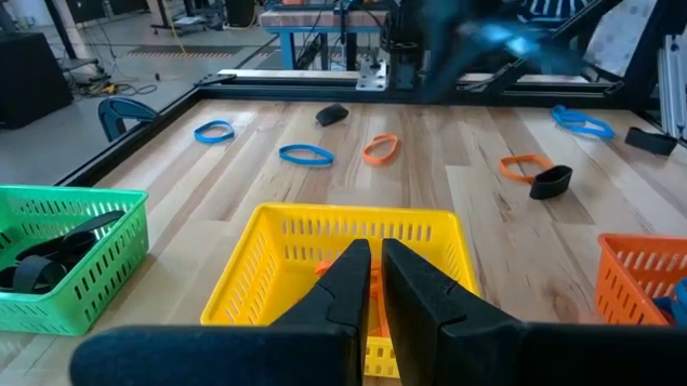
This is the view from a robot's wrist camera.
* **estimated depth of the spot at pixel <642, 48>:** 0.511 metres.
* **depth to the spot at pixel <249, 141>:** 0.494 metres.
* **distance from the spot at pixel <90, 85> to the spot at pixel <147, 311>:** 4.174 metres.
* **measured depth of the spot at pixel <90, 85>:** 3.489 metres.
